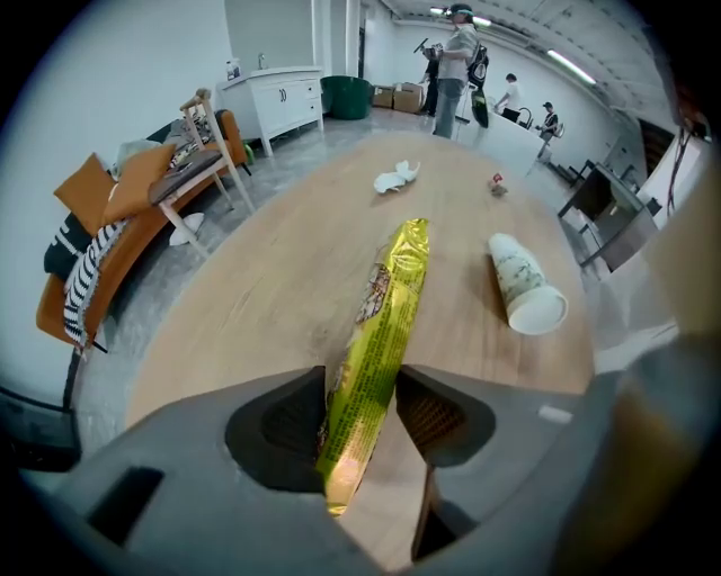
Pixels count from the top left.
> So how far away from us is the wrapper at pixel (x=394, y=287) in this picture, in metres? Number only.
0.10
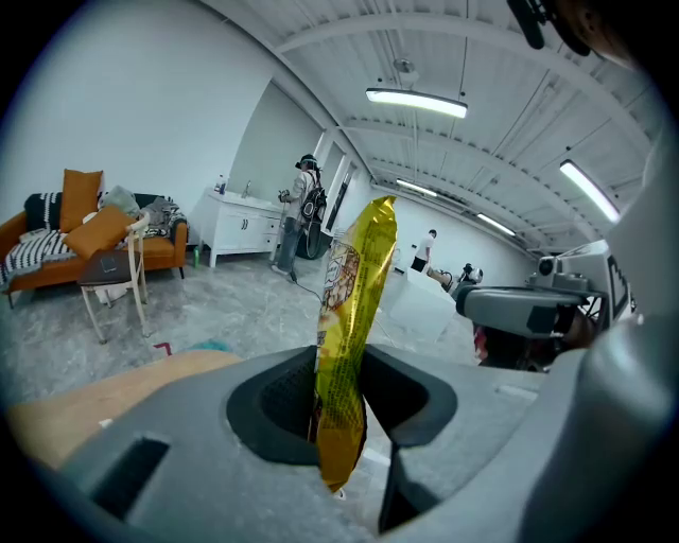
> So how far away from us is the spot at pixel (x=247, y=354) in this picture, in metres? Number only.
0.86
